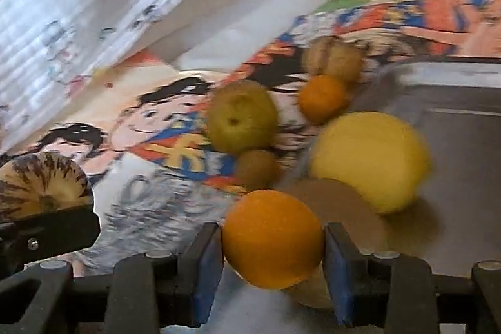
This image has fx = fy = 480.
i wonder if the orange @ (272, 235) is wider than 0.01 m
yes
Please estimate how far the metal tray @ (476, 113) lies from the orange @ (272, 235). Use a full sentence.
The Euclidean distance from the metal tray @ (476, 113) to the orange @ (272, 235) measures 0.222 m.
